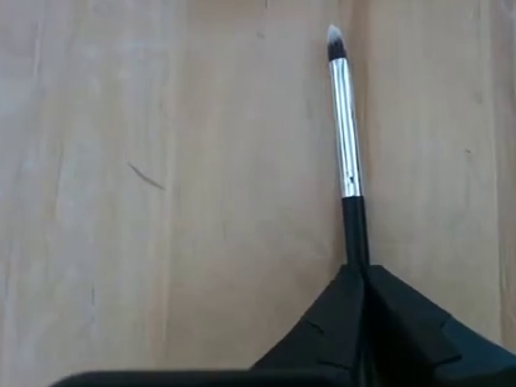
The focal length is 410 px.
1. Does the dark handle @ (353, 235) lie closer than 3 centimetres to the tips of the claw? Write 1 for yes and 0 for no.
1
